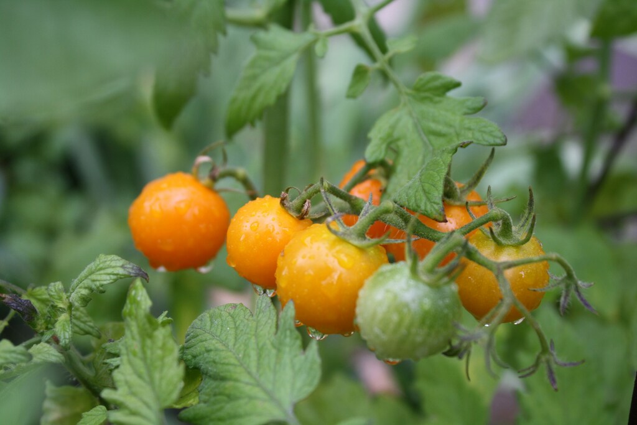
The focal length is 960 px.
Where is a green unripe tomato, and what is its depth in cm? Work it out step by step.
Pixel: (405, 314)
Opposite edges: (357, 301), (454, 326)
Span in pixels = sqrt((454 - 357)^2 + (326 - 301)^2) = 100 px
Actual span ≈ 2.1 cm
Distance from the camera = focal length * actual span / span in pixels = 960 * 2.1 / 100 = 20.2 cm
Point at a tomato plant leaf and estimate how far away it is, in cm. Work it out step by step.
Pixel: (427, 139)
Opposite edges: (397, 202), (458, 81)
Span in pixels = sqrt((458 - 397)^2 + (202 - 81)^2) = 136 px
Actual span ≈ 3.6 cm
Distance from the camera = focal length * actual span / span in pixels = 960 * 3.6 / 136 = 25.4 cm
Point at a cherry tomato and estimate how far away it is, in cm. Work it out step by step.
Pixel: (325, 277)
Opposite edges: (323, 333), (326, 224)
Span in pixels = sqrt((326 - 323)^2 + (333 - 224)^2) = 109 px
Actual span ≈ 2.5 cm
Distance from the camera = focal length * actual span / span in pixels = 960 * 2.5 / 109 = 22.0 cm
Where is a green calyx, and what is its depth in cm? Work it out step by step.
Pixel: (511, 230)
Opposite edges: (492, 238), (534, 210)
Span in pixels = sqrt((534 - 492)^2 + (238 - 210)^2) = 50 px
Actual span ≈ 1.2 cm
Distance from the camera = focal length * actual span / span in pixels = 960 * 1.2 / 50 = 23.0 cm
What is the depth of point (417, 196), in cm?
23.0
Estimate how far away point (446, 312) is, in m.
0.20
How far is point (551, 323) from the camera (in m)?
0.31
